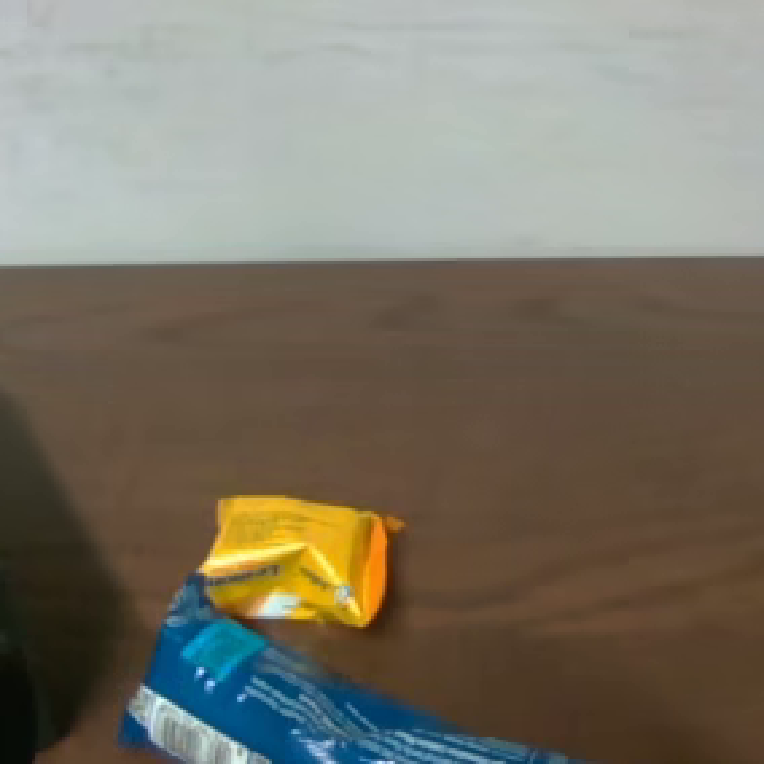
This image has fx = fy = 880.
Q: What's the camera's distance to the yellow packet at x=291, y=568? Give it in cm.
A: 30.8 centimetres
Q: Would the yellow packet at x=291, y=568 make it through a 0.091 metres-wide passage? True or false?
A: true
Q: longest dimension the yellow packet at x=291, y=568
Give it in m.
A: 0.062 metres
